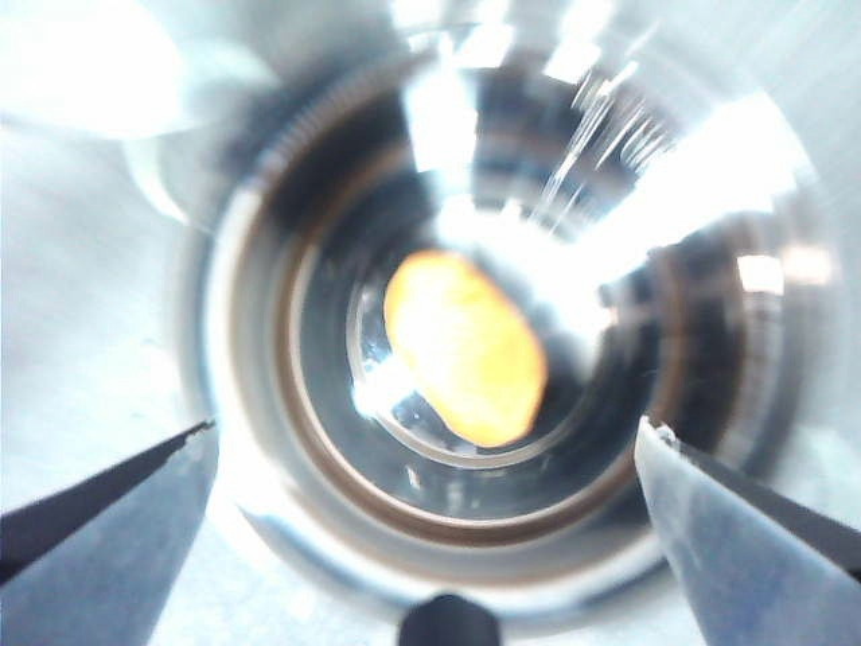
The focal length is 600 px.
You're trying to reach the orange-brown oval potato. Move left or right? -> right
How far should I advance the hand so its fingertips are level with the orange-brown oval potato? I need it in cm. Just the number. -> 13.1
